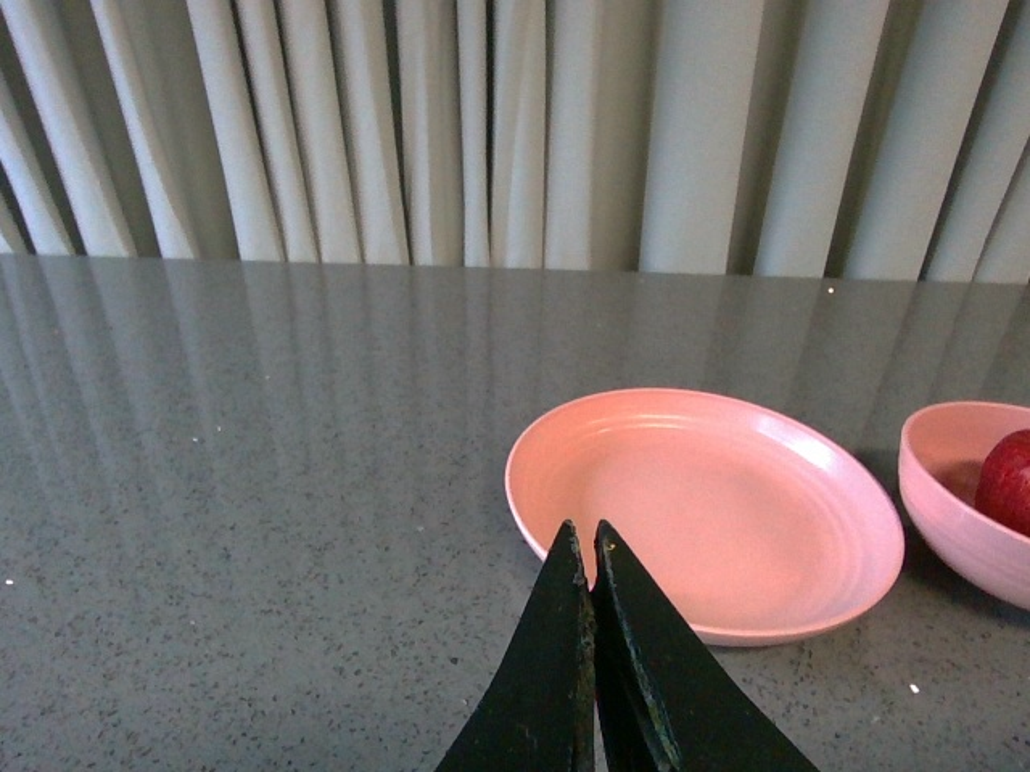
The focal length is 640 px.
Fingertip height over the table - 16 centimeters
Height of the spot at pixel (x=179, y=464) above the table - 0 centimeters
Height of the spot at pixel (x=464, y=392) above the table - 0 centimeters
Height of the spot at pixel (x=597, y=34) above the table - 23 centimeters
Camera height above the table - 22 centimeters
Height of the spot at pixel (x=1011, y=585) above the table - 3 centimeters
